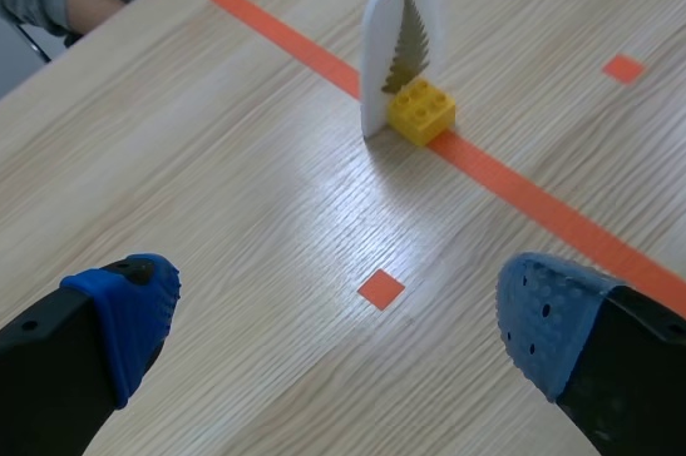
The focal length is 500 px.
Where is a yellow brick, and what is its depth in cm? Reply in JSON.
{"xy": [422, 110], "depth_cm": 31.6}
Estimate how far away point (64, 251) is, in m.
0.365
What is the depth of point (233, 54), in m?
0.414
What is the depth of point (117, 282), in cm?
9.6
